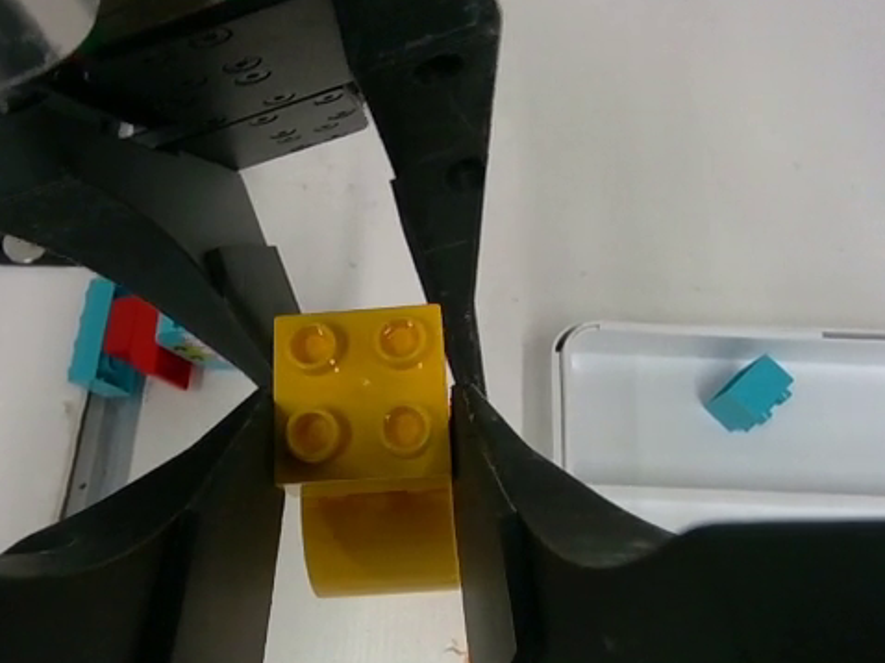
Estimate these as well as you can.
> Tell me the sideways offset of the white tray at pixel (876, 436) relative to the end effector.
Right 26.5 cm
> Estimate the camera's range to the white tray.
39.0 cm
